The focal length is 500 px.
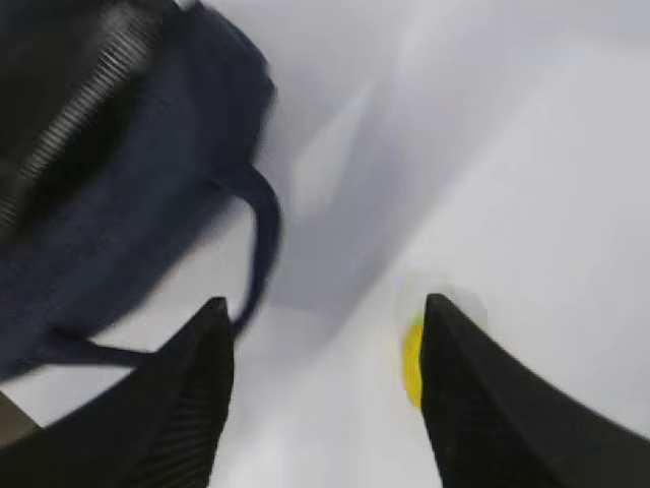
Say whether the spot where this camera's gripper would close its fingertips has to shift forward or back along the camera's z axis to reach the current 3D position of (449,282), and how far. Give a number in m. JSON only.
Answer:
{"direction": "forward", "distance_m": 0.299}

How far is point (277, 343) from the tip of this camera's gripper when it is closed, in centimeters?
34.0

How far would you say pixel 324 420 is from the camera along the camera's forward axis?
42.0cm

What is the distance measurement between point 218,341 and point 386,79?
428 mm

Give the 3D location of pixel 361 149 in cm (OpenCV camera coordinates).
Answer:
(3.3, -7.2, 47.7)

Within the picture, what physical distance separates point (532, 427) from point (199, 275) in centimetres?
44.9

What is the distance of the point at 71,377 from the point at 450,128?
44.5 centimetres

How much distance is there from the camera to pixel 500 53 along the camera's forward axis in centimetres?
46.2

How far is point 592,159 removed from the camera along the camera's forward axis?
0.414 meters

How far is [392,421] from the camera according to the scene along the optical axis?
0.404 metres

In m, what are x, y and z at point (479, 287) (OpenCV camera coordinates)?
(0.126, 0.051, 0.412)

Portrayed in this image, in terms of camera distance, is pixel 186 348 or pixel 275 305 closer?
pixel 186 348

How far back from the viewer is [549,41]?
0.451 meters

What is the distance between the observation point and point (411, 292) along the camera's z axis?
0.427 m

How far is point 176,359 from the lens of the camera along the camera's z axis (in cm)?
8.8

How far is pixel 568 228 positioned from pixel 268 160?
0.922ft

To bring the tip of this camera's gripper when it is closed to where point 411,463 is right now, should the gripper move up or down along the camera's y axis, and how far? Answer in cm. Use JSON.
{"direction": "down", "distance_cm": 16.0}

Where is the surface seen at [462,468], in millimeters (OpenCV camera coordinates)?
(24, 43, 88)

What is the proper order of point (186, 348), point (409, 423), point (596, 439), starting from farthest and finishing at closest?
point (409, 423) → point (186, 348) → point (596, 439)

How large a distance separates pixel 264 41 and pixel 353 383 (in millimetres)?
365

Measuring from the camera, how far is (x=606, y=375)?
0.369 m

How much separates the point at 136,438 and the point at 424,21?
499 millimetres

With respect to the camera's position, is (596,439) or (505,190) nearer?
(596,439)

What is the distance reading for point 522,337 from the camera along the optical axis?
0.392 m

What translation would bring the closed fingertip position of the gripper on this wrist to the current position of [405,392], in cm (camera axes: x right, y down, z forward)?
(6.5, 11.1, 28.5)

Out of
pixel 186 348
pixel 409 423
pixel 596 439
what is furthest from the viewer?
pixel 409 423

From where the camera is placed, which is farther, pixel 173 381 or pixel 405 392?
pixel 405 392
